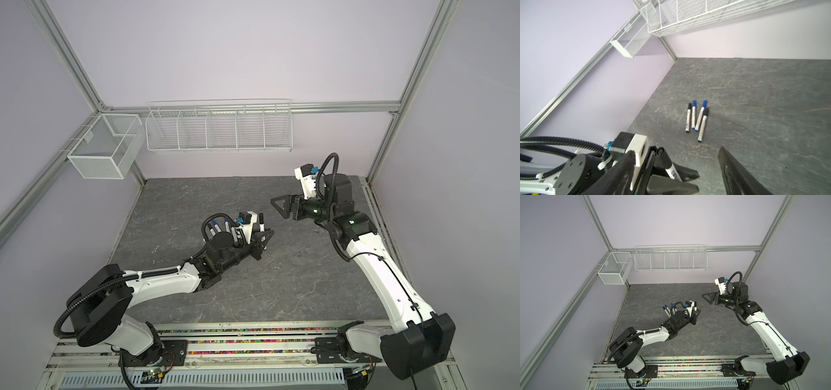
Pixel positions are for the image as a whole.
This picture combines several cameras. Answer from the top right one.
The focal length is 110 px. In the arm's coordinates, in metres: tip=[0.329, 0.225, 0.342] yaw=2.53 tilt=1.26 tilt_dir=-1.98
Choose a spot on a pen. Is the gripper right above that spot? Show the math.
Pen: at (672, 168)
Where the gripper would land: (739, 184)
Gap right in the image ≈ -0.057 m
Gap up in the image ≈ 0.008 m
Image right, in the arm's axes = (cos(yaw), sin(yaw)) = (cos(2.53), sin(2.53)) = (-0.819, 0.574)
Image up, in the arm's axes = (-sin(yaw), cos(yaw)) = (-0.574, -0.819)
Move = gap right × image right + gap up × image up = -0.057 × (-0.819, 0.574) + 0.008 × (-0.574, -0.819) = (0.042, -0.039) m
New position = tip + move = (0.329, 0.225) + (0.042, -0.039) = (0.371, 0.186) m
Distance to move = √(0.042² + (-0.039)²) = 0.057 m
Lined up (within 0.02 m)? 0.057 ≥ 0.02, so no
